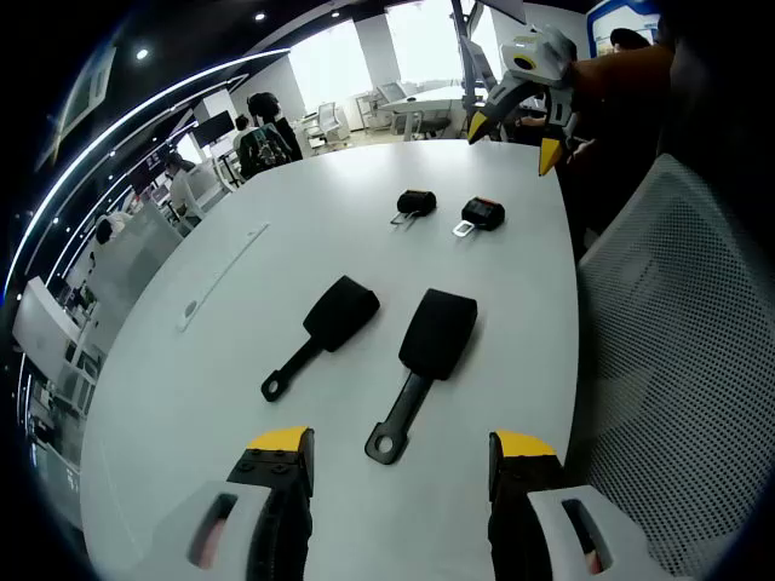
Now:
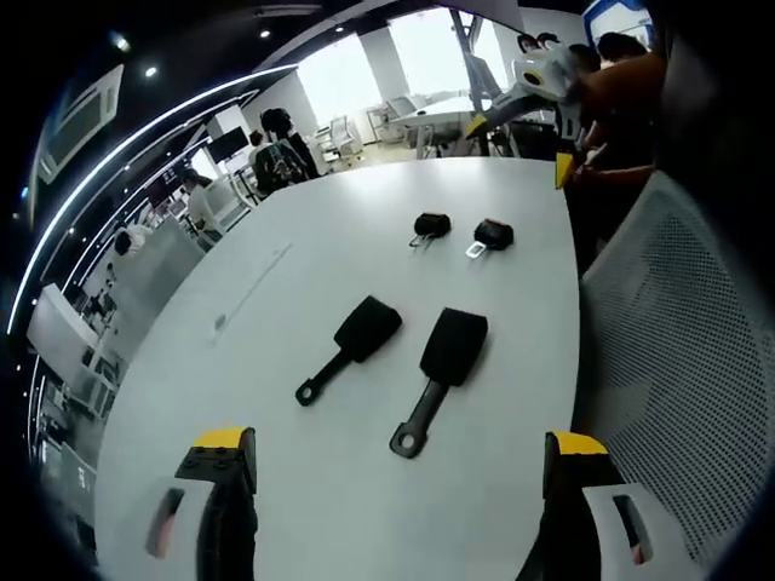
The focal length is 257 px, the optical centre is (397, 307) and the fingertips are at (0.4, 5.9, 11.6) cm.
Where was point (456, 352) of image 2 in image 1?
[441, 341]
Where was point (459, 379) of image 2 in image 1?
[445, 372]
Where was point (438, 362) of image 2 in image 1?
[421, 352]
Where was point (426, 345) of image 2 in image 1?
[407, 331]
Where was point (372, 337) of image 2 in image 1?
[346, 322]
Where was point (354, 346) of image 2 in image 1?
[325, 333]
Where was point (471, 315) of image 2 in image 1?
[459, 297]
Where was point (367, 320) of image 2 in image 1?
[341, 303]
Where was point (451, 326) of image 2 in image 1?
[435, 310]
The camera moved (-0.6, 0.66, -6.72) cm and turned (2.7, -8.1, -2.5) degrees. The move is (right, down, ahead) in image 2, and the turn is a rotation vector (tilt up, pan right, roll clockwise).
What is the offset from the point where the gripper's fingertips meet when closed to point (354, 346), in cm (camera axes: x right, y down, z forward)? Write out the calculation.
Match in image 1: (325, 333)
Lens distortion: small
Without the rotation = (325, 333) rotated by (-2.7, 8.1, 2.5) degrees = (361, 342)
Shift in x = 361 - 354 = 7 px, too small to triangulate
Estimated depth ≈ 28.6 cm
Right of the camera ≈ -4.9 cm
Down from the camera ≈ 4.5 cm
Offset = (right, down, depth) - fingertips = (-4.9, 4.5, 28.6) - (0.4, 5.9, 11.6) = (-5.3, -1.4, 17.0) cm
Would closing now pinch that exact spot? no
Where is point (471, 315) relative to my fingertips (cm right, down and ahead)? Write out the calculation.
Match in image 1: (459, 297)
Lens distortion: too large to triangulate
Estimated depth ≈ 25.3 cm
Right of the camera ≈ 7.5 cm
Down from the camera ≈ 0.8 cm
Offset = (right, down, depth) - fingertips = (7.5, 0.8, 25.3) - (0.4, 5.9, 11.6) = (7.1, -5.1, 13.7) cm
Would closing now pinch that exact spot? no
